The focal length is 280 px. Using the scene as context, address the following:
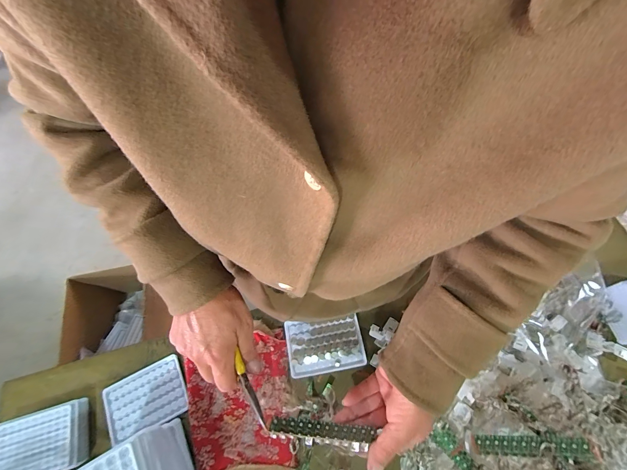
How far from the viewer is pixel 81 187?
26.5cm

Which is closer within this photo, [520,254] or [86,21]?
[86,21]

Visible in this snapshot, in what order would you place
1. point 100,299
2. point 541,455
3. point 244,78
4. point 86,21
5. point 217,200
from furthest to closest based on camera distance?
point 100,299 → point 541,455 → point 217,200 → point 86,21 → point 244,78

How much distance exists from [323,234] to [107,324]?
1.297 meters

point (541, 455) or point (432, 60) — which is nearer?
point (432, 60)

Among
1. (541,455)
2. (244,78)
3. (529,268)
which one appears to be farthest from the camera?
(541,455)

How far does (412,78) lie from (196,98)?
0.366 ft

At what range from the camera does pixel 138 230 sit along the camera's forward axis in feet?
0.862

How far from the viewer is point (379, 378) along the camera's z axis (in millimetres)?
335

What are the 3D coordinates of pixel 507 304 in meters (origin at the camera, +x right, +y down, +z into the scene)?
(0.179, 0.064, 0.259)

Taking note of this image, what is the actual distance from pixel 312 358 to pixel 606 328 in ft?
1.664

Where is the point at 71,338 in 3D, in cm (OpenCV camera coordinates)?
(-80.7, 34.6, 94.3)

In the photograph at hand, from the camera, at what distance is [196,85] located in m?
0.150

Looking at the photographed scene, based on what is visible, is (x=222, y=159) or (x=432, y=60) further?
(x=222, y=159)

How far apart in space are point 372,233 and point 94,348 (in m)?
1.241

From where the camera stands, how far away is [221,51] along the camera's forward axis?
96 mm

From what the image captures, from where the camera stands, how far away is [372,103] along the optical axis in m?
0.122

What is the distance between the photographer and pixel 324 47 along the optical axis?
0.113m

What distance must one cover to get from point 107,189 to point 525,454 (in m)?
0.552

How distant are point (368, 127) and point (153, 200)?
9.02 inches

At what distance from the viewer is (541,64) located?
0.121 meters

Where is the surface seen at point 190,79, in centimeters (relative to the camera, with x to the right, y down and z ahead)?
(-6.5, -8.2, 14.9)

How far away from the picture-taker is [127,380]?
489 mm
